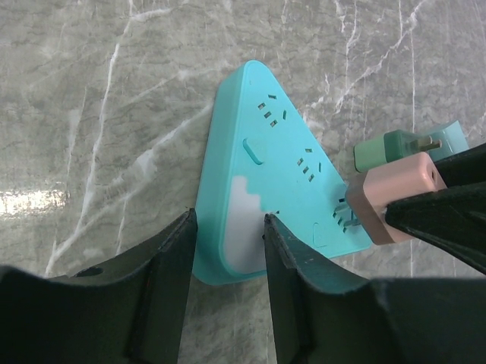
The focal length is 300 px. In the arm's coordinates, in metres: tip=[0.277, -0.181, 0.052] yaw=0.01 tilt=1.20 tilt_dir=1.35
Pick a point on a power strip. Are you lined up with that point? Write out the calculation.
Power strip: pixel (267, 166)
Going straight down, the gripper lands at: (230, 219)
Gap right in the image ≈ 0.022 m
Gap up in the image ≈ 0.031 m
Image right, in the arm's axes = (cos(yaw), sin(yaw)) = (cos(0.01), sin(0.01)) = (1.000, 0.010)
Image up, in the arm's axes = (-sin(yaw), cos(yaw)) = (-0.010, 1.000)
Move = gap right * image right + gap up * image up = 0.022 * (1.000, 0.010) + 0.031 * (-0.010, 1.000) = (0.022, 0.031) m
Target = tip + move = (0.277, -0.181) + (0.022, 0.031) = (0.299, -0.150) m
Length of the move = sqrt(0.022^2 + 0.031^2) = 0.038 m
Lined up (within 0.02 m)? 0.038 >= 0.02, so no
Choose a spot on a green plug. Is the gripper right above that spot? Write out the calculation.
Green plug: pixel (393, 145)
Going straight down, the gripper lands at: (230, 219)
Gap right in the image ≈ 0.140 m
Gap up in the image ≈ 0.067 m
Image right, in the arm's axes = (cos(yaw), sin(yaw)) = (cos(0.01), sin(0.01)) = (1.000, 0.010)
Image up, in the arm's axes = (-sin(yaw), cos(yaw)) = (-0.010, 1.000)
Move = gap right * image right + gap up * image up = 0.140 * (1.000, 0.010) + 0.067 * (-0.010, 1.000) = (0.139, 0.068) m
Target = tip + move = (0.277, -0.181) + (0.139, 0.068) = (0.416, -0.113) m
Length of the move = sqrt(0.139^2 + 0.068^2) = 0.155 m
Lined up (within 0.02 m)? 0.155 >= 0.02, so no
